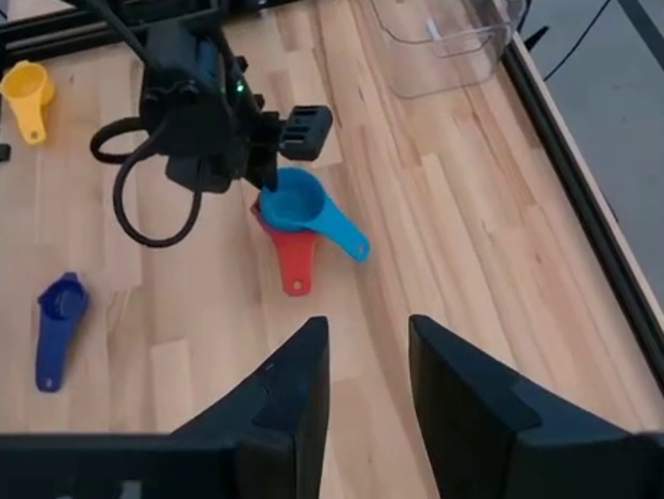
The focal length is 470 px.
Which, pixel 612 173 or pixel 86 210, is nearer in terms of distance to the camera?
pixel 86 210

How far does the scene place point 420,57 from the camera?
582 millimetres

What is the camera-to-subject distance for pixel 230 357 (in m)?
0.528

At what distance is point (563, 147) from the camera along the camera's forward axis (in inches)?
23.22

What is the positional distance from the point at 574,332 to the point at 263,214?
0.363 meters

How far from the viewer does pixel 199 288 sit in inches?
22.17

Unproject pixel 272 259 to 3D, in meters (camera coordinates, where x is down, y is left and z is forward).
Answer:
(0.012, 0.072, 0.571)

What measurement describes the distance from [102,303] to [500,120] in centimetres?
55.6

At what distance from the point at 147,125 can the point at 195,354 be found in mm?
290

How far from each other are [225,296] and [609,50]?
1.811 meters

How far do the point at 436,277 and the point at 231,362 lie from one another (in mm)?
253

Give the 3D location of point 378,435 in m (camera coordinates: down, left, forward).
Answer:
(0.193, -0.048, 0.488)

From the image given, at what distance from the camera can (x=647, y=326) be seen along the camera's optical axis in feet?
1.645

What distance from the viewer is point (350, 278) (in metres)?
0.556

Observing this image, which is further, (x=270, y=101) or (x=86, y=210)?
(x=270, y=101)

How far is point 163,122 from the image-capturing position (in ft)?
1.067

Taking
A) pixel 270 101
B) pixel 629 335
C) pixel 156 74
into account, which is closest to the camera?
pixel 156 74

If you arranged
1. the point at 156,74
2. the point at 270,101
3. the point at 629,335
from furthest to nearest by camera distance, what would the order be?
the point at 270,101 > the point at 629,335 > the point at 156,74

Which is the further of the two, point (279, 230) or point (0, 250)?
point (0, 250)

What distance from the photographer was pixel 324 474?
0.477m

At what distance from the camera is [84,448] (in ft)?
0.113

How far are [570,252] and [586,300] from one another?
5.9 centimetres

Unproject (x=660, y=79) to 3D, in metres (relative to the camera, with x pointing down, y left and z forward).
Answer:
(-0.597, -1.153, 1.657)
